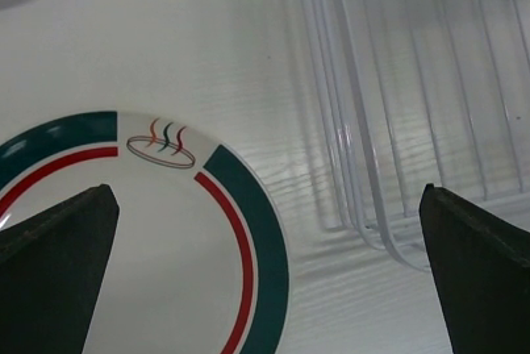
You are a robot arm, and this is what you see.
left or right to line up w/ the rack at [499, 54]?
For alignment with the rack, the direction of travel is right.
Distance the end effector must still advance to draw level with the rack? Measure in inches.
The along-axis distance from the fingertips to the rack works out to 8.5 inches.
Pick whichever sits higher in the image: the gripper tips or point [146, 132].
Point [146, 132] is higher in the image.
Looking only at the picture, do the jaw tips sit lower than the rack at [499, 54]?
Yes.
